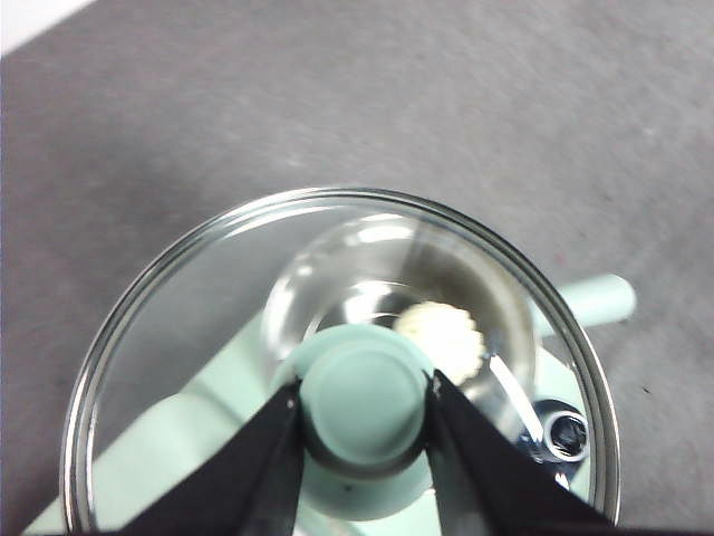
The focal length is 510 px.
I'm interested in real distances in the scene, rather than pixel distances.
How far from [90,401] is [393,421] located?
0.297ft

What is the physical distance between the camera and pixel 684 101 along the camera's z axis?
22.04 inches

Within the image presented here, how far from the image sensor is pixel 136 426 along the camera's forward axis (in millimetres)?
300

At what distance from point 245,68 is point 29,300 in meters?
0.289

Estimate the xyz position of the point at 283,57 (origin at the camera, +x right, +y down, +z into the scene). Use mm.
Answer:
(-83, -215, 518)

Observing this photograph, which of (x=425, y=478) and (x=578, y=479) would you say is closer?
(x=425, y=478)

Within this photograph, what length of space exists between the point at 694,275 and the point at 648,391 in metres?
0.129

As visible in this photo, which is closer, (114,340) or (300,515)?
(300,515)

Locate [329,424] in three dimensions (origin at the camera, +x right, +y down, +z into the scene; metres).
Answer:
(-0.007, 0.032, 0.103)

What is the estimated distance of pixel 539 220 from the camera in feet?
1.589

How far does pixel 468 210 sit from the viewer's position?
0.479 metres

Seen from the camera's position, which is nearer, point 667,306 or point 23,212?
point 23,212

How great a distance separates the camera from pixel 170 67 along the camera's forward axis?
1.639ft

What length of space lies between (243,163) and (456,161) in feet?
0.671

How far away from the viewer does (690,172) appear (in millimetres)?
525

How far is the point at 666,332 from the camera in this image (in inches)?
18.01

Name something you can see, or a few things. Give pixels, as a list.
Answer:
- ridged bun (446, 335)

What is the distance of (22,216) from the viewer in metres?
0.429
